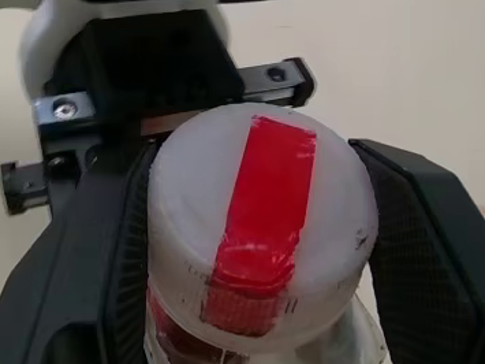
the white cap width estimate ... 3.6 centimeters
